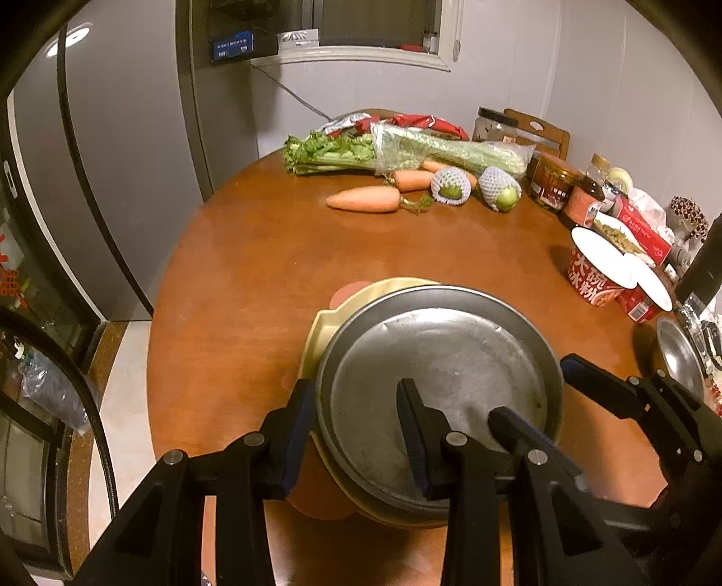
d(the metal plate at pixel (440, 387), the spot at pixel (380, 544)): 10 centimetres.
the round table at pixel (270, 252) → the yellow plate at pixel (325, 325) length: 14 centimetres.
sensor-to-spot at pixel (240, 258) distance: 26 centimetres.
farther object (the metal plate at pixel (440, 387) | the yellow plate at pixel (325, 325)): The yellow plate.
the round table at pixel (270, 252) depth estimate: 27 centimetres.
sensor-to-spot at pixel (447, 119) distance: 109 centimetres.
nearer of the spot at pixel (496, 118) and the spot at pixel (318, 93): The spot at pixel (496, 118).
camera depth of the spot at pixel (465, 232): 31 centimetres.
